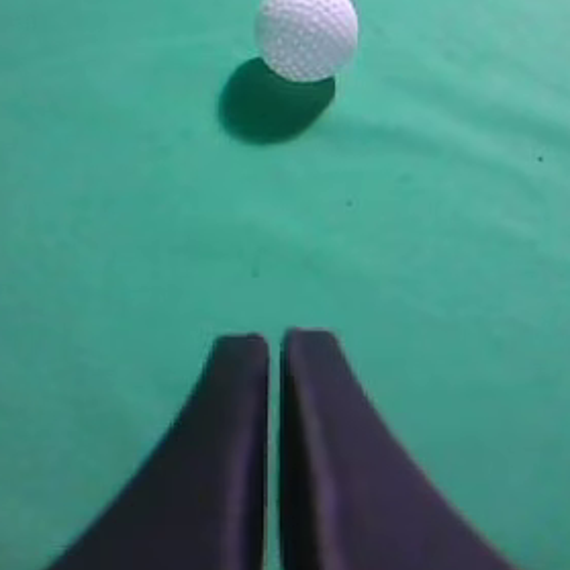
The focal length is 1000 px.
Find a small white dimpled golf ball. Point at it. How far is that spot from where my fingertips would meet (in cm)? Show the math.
Where the fingertips would meet: pixel (282, 409), depth ~ 12.0 cm
Small white dimpled golf ball: pixel (307, 27), depth ~ 36.8 cm
Forward = object depth - fingertip depth = 36.8 - 12.0 = 24.8 cm
Right of the fingertips ~ 1.4 cm
Down from the fingertips ~ -7.5 cm
Straight-line distance = sqrt(forward**2 + right**2 + down**2) = sqrt(24.8**2 + 1.4**2 + (-7.5)**2) = 25.9 cm
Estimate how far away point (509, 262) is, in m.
0.341
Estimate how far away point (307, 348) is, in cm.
11.2
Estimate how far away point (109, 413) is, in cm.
29.5
